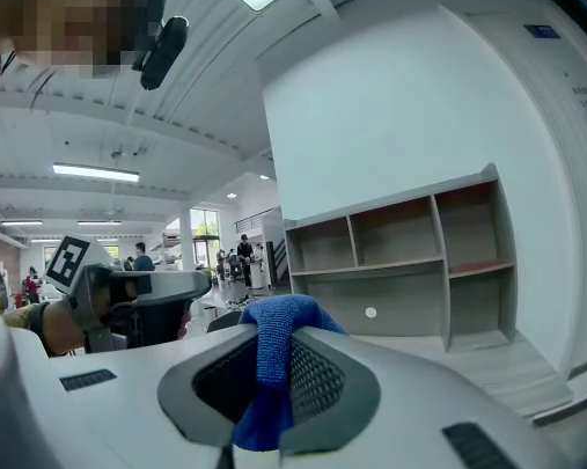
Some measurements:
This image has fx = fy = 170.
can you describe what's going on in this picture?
a gripper is holding a piece of fabric in front of a desk with a shelf unit against a pale wall. someone's hand is on another device with a black and white marker off to the left. behind that is a big bright room with ceiling lights and a few people in the background.

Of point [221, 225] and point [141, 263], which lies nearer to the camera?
point [141, 263]

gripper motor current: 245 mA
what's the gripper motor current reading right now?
the gripper motor current is 245 mA.

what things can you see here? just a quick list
gripper, blue cloth, shelf unit, black and white marker, people, ceiling lights

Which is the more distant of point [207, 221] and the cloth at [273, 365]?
point [207, 221]

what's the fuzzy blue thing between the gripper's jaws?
it's a blue cloth, like a small towel.

